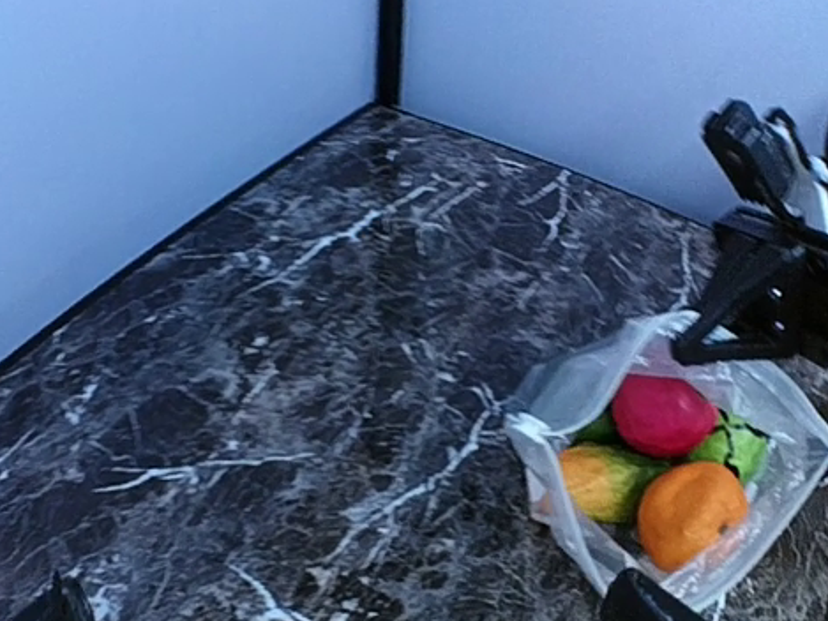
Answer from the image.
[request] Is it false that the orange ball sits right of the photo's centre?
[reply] no
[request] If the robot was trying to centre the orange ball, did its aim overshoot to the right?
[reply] no
